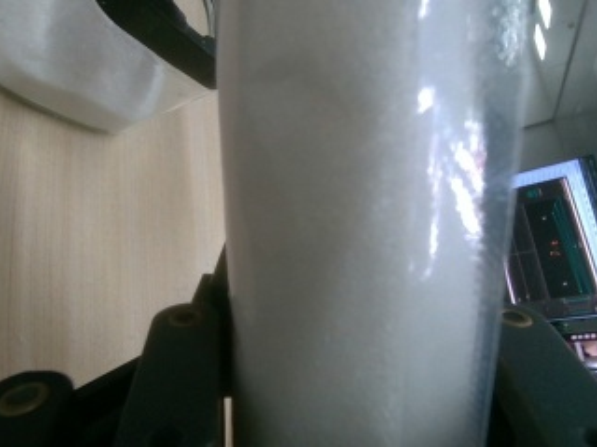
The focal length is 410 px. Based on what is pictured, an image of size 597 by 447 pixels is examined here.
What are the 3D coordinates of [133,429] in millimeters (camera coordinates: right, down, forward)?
(-22, 27, 53)

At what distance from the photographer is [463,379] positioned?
6.2 centimetres

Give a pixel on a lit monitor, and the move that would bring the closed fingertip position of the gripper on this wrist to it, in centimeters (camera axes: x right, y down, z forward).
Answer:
[562,252], offset (154.7, 16.4, 230.5)

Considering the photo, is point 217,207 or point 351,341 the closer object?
point 351,341

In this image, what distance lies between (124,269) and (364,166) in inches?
6.91

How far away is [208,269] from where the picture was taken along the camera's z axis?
257 millimetres

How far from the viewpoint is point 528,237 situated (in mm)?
2525

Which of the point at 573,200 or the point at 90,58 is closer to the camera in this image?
the point at 90,58

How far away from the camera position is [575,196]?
249.6cm

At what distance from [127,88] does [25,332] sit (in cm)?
10.6

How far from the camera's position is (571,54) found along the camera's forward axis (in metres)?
2.829

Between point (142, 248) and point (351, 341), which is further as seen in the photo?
point (142, 248)

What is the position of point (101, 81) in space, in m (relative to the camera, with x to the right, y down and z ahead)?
(-0.080, -0.058, 0.163)

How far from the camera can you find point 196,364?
6.5cm

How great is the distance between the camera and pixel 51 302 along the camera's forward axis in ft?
0.533

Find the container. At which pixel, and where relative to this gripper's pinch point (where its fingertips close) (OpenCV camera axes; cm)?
[79,64], offset (-9.0, -6.8, 4.0)

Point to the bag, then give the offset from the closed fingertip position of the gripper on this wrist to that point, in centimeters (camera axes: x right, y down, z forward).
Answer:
(359, 231), offset (0.3, -0.5, -5.7)

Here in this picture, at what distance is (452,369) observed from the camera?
6.1 centimetres

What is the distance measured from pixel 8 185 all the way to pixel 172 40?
0.088 meters

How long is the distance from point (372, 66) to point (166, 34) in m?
0.108
